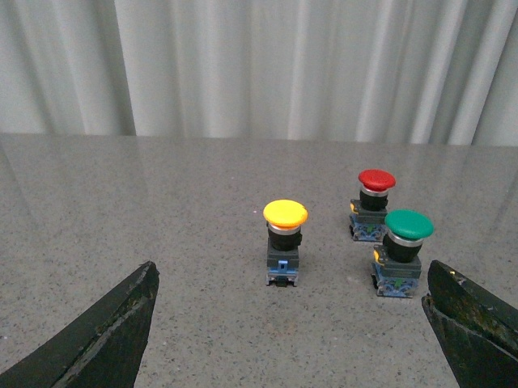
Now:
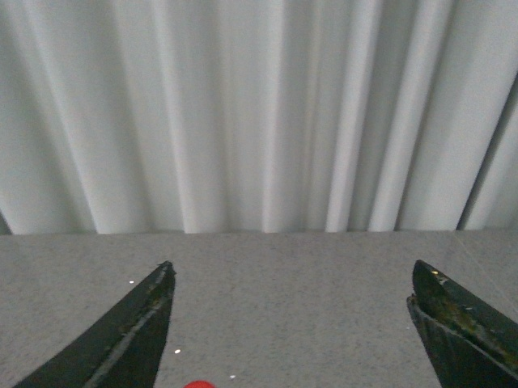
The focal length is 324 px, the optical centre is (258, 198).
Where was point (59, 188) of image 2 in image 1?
[181, 93]
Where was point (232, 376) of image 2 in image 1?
hidden
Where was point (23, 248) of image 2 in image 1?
[151, 141]
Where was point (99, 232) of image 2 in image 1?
[212, 134]
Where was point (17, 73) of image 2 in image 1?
out of view
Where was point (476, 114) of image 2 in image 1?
out of view
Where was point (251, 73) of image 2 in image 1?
out of view
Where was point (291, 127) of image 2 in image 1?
[397, 35]
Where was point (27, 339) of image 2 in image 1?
[187, 184]
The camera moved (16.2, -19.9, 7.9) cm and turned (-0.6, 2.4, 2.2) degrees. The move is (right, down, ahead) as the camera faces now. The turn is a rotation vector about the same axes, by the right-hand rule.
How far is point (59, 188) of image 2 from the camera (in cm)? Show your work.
Same point in image 1: (181, 93)
Lens distortion: small
Without the rotation = (181, 93) rotated by (0.6, -2.4, -2.2) degrees = (162, 91)
Parallax in x = 162 − 59 = 103 px
Pixels from centre = 162 − 258 = -96 px
Depth = (focal length × move right − pixels from centre × move ahead) ÷ parallax = (324 × 16.2 − (-96) × 7.9) ÷ 103 = (5248.8 − (-758.4)) ÷ 103 = 6007.2 ÷ 103 = 58.3 cm
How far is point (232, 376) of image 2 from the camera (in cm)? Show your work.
Same point in image 1: hidden, so can't triangulate
Estimated depth ≈ 36.3 cm
